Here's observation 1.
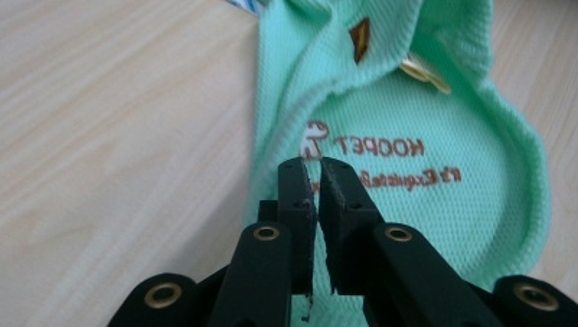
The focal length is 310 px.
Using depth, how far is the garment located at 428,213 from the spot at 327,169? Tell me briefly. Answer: Looks like 5.5 centimeters.
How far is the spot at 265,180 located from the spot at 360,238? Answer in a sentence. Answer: They're about 5.6 centimeters apart.
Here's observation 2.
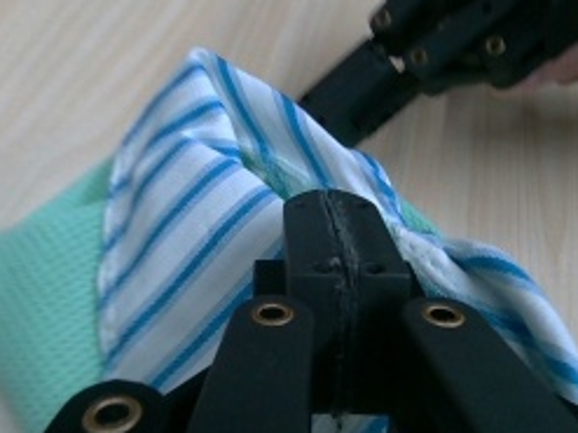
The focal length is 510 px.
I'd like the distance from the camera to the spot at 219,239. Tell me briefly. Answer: Somewhere near 12.4 centimeters.
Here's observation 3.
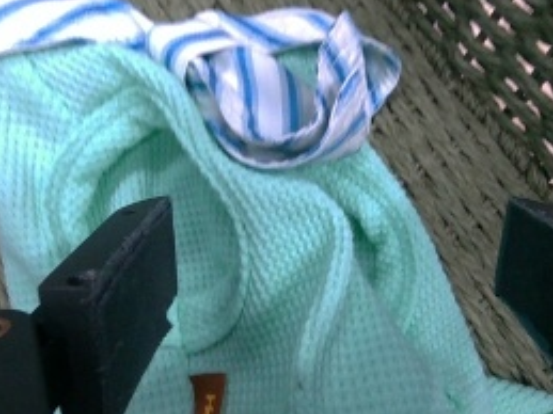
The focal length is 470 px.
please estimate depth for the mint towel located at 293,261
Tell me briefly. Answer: Estimated at 11.9 centimeters.
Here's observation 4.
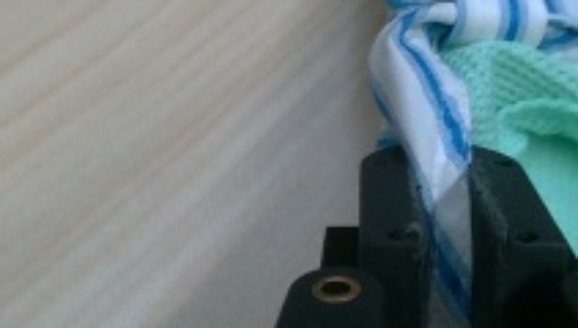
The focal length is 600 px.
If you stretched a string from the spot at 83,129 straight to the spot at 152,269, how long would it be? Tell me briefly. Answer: About 4.4 centimeters apart.
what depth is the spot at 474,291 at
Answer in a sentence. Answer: I'd say 8.6 centimeters.
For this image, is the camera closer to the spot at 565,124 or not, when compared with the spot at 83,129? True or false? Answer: true
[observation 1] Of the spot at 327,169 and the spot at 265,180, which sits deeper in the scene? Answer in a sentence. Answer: My answer is the spot at 265,180.
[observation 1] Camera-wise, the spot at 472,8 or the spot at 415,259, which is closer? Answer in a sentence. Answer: The spot at 415,259 sits closer.
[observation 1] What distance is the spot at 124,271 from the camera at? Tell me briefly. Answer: 11.8 centimeters.
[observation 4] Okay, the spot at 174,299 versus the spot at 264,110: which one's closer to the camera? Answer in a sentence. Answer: It's the spot at 174,299.
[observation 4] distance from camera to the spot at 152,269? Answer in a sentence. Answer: It's about 14.6 centimeters away.
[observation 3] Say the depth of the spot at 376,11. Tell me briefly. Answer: Approximately 18.0 centimeters.
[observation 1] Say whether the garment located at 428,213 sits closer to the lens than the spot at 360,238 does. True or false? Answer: false
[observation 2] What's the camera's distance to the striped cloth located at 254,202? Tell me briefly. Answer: Somewhere near 12.5 centimeters.
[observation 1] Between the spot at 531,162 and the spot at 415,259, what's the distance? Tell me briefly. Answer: About 12.2 centimeters, straight-line.
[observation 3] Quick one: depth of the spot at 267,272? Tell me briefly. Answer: Looks like 12.1 centimeters.
